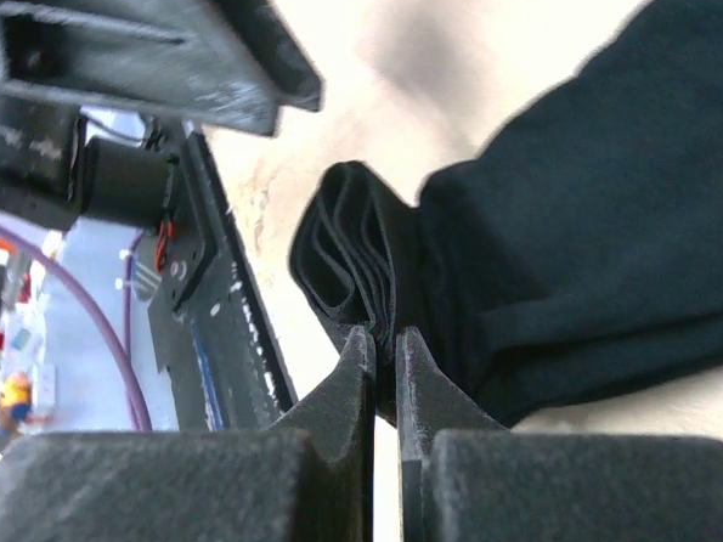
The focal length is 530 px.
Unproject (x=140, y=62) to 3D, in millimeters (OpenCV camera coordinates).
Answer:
(-66, -62, 162)

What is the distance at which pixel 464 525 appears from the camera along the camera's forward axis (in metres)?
0.03

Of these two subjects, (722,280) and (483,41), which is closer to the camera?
(722,280)

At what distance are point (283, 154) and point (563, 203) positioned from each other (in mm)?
204

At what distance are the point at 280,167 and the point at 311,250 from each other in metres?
0.16

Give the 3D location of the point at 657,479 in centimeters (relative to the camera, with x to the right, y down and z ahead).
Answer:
(1.8, 1.3, 3.1)

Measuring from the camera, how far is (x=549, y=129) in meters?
0.16

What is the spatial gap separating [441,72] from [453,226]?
0.08m

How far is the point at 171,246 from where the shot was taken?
41.3 cm

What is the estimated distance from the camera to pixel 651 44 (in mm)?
139

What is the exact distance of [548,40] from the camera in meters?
0.18

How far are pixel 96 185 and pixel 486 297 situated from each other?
0.32 metres

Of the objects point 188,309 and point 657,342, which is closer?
point 657,342

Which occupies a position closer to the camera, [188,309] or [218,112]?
[218,112]

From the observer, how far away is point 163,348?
412 mm

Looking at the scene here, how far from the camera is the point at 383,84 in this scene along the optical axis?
0.25m

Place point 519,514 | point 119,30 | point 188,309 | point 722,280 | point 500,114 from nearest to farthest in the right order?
point 519,514, point 722,280, point 119,30, point 500,114, point 188,309

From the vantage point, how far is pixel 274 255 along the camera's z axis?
0.31 m

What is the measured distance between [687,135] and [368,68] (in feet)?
0.55

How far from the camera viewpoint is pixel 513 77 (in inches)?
7.50

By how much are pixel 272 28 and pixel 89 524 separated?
0.19m

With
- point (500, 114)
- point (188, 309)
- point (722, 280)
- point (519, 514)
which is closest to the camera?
point (519, 514)

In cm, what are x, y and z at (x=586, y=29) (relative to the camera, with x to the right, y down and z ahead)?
(7.4, -7.9, 16.9)
